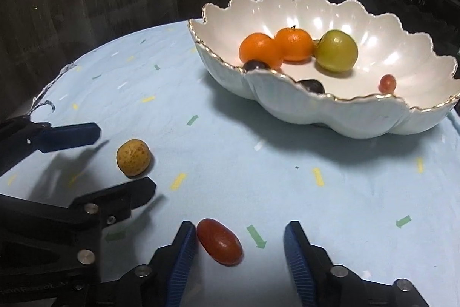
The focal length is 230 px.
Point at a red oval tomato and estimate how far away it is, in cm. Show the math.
Location: (219, 241)
Endpoints: (200, 220), (239, 263)
Size in the image = √((239 − 200)² + (263 − 220)²) = 58 px
True size ≈ 3.2 cm
Depth = focal length × true size / size in the image = 230 × 3.2 / 58 = 12.7 cm
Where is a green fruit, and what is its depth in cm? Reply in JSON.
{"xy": [336, 50], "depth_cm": 19.6}
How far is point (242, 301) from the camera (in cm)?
10.6
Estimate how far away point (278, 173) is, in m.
0.16
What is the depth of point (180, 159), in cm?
16.7
